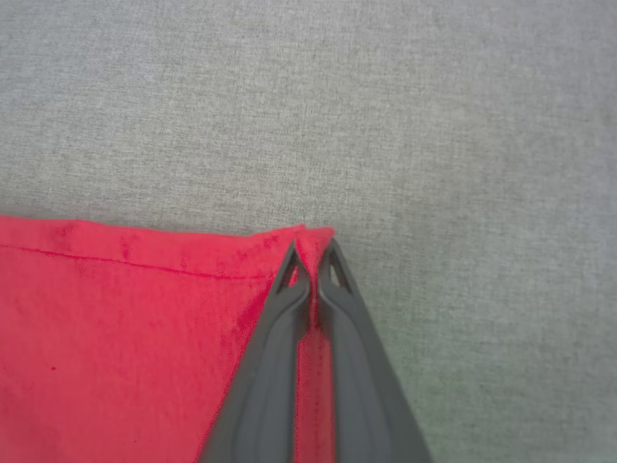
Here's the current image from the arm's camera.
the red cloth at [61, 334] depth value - 12.6 cm
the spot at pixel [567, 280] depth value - 12.5 cm
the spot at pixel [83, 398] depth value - 12.2 cm
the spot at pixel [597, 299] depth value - 12.4 cm
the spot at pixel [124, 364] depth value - 12.3 cm
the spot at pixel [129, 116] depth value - 15.0 cm
